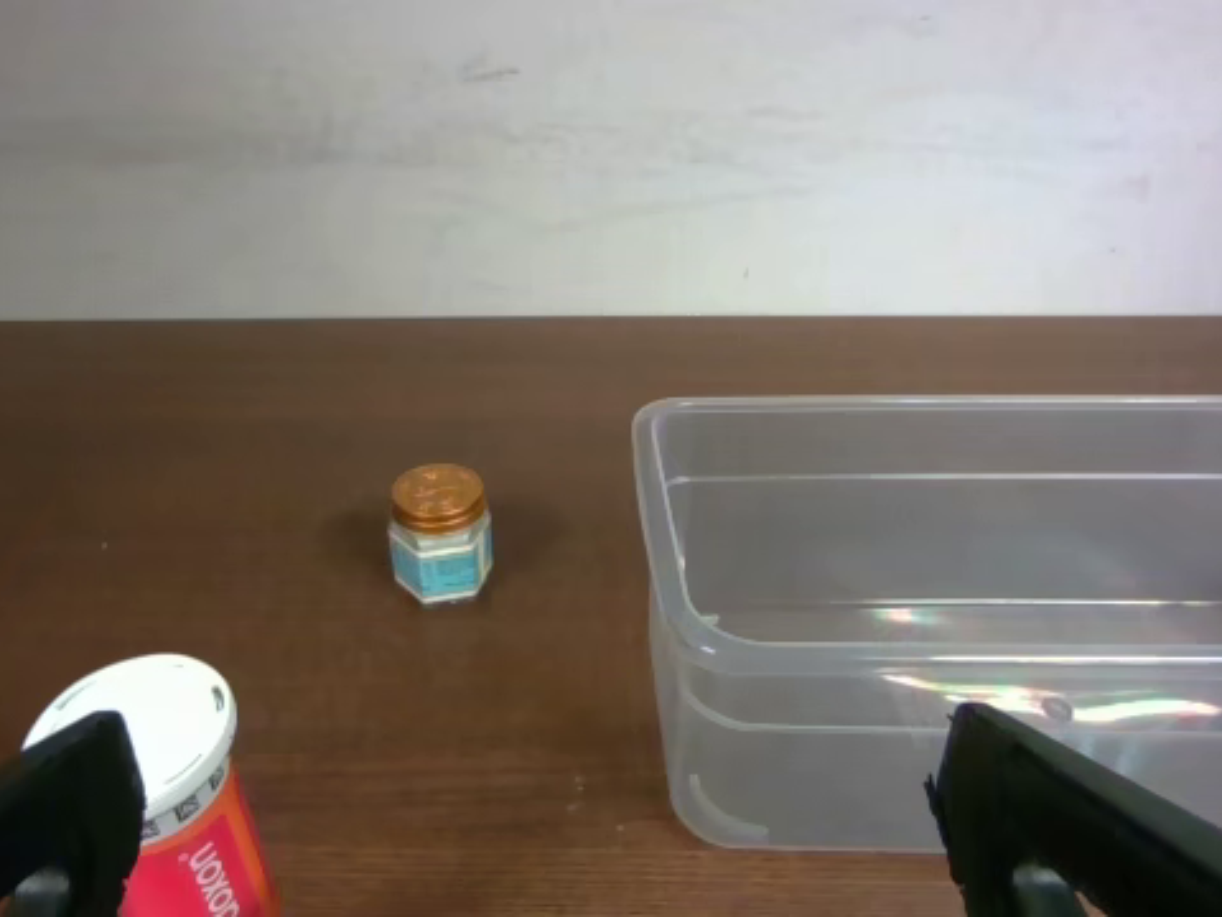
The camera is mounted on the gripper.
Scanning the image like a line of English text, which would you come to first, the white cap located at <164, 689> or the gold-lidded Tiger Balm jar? the white cap
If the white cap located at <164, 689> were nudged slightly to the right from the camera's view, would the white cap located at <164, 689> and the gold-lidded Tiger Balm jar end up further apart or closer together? closer together
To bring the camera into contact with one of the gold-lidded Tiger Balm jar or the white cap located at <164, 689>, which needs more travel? the gold-lidded Tiger Balm jar
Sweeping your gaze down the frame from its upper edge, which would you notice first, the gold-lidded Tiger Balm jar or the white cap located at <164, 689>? the gold-lidded Tiger Balm jar
